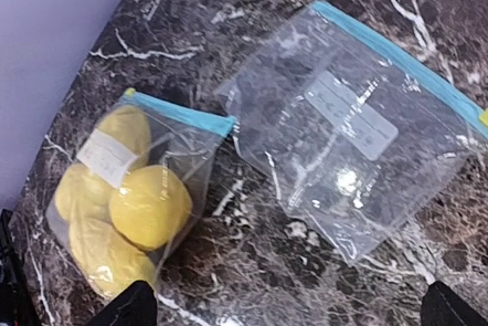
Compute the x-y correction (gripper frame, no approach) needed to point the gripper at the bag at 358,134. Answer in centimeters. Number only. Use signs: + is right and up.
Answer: [+4.8, -3.9]
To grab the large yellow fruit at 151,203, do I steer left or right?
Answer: left
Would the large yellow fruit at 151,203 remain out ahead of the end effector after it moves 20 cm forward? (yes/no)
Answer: No
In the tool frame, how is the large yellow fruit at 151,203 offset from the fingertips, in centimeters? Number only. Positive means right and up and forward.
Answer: [-10.1, -8.5, +14.4]
